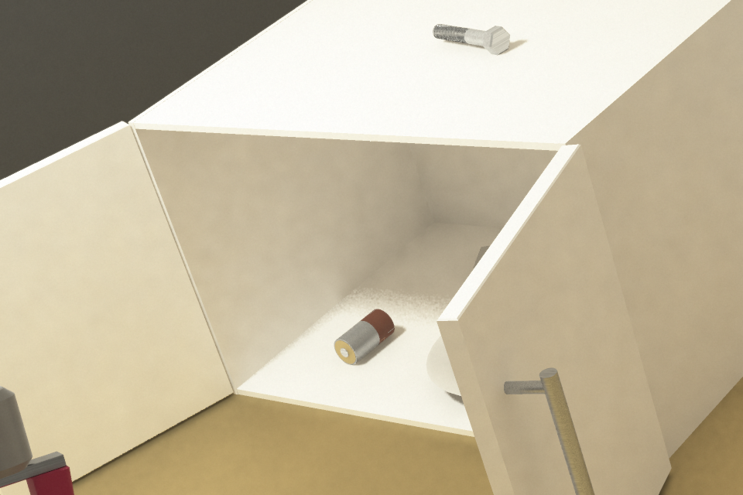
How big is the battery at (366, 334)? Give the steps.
Real size ≈ 5.7 cm
Endpoints: (339, 356), (389, 316)
Apparent size = √((389 - 339)² + (356 - 316)²) = 64 px
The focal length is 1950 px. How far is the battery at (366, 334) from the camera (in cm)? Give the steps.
Depth = focal length × real size / apparent size = 1950 × 5.7 / 64 = 173.7 cm
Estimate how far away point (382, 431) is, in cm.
155.3
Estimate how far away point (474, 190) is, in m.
1.796
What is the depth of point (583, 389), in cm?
125.7
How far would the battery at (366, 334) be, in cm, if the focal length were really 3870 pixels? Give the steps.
Depth = focal length × real size / apparent size = 3870 × 5.7 / 64 = 344.7 cm
